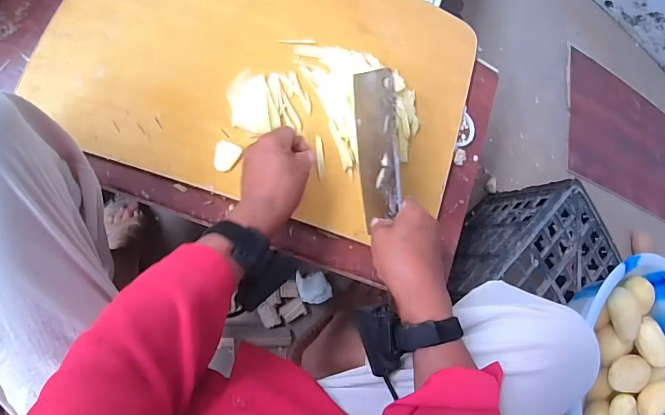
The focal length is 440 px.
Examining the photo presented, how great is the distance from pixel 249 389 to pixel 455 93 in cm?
50.0

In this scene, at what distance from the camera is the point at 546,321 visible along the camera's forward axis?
0.42m

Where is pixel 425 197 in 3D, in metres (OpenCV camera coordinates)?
(0.126, -0.015, 0.590)

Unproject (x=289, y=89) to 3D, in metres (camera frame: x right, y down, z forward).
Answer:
(-0.055, -0.155, 0.558)

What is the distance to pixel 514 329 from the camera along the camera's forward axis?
422mm

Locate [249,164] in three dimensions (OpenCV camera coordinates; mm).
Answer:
(-87, -47, 463)

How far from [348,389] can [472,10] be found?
3.201 feet

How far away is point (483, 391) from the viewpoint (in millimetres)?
357

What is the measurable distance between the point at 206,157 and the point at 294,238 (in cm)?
14.9

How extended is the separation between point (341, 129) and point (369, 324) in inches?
10.11

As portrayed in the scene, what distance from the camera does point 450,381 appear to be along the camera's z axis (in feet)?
1.18

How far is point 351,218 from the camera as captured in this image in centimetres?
55.6

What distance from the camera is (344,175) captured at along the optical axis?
0.56m

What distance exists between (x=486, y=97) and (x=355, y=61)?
233 mm

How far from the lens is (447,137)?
2.017 feet

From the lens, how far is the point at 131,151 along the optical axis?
49.5 cm

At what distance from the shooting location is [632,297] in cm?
60.4
